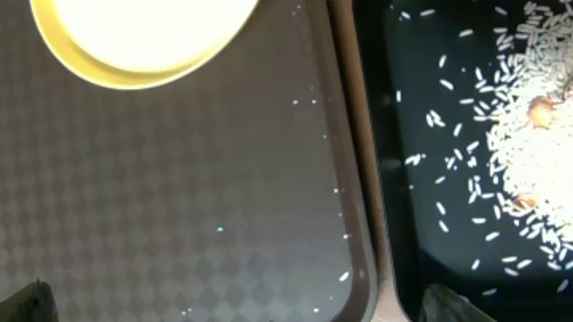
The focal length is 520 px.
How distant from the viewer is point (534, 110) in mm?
264

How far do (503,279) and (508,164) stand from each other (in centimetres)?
5.6

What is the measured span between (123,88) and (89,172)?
6.7 cm

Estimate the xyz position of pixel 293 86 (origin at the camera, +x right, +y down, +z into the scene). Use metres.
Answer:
(0.003, -0.043, 0.301)

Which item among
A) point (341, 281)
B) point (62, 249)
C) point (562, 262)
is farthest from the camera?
point (62, 249)

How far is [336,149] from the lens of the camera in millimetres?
292

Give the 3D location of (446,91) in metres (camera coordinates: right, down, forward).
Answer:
(0.082, -0.036, 0.277)

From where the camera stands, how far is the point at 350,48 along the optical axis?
292 mm

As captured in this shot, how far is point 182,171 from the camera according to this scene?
32.2 cm

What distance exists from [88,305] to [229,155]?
5.73 inches

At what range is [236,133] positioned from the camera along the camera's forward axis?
1.020ft

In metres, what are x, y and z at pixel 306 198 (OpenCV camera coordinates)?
(0.010, 0.021, 0.298)

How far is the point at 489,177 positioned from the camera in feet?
0.886

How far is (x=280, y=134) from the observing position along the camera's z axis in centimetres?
30.2

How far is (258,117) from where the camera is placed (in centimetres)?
30.7

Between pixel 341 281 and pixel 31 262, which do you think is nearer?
pixel 341 281

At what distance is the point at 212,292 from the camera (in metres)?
0.314

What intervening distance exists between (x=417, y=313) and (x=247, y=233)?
10.2 centimetres

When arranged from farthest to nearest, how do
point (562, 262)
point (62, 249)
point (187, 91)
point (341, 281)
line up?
point (62, 249), point (187, 91), point (341, 281), point (562, 262)

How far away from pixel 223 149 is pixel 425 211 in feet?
0.394

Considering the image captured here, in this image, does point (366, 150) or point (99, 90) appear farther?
point (99, 90)

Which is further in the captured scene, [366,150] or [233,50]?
[233,50]

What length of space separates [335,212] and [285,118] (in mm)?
60
